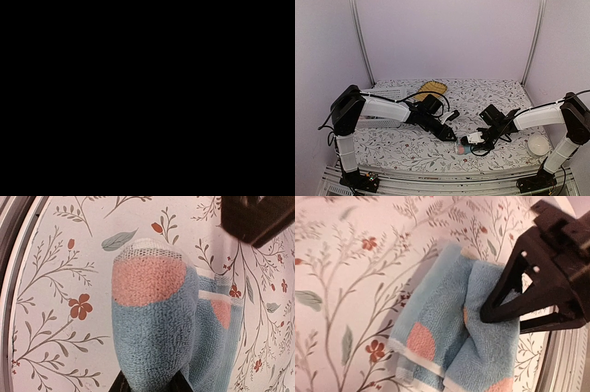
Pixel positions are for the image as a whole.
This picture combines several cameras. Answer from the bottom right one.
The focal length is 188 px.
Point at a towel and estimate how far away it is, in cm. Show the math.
Position in the image: (440, 332)
Edges: (406, 305), (516, 351)
Span in pixels = √((516 − 406)² + (351 − 305)²) = 119 px
Physical span ≈ 9.0 cm
Distance from the camera = focal length × physical span ÷ span in pixels = 188 × 9.0 ÷ 119 = 14.2 cm
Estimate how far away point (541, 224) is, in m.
0.104
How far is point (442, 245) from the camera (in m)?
0.179
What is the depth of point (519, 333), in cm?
14.6
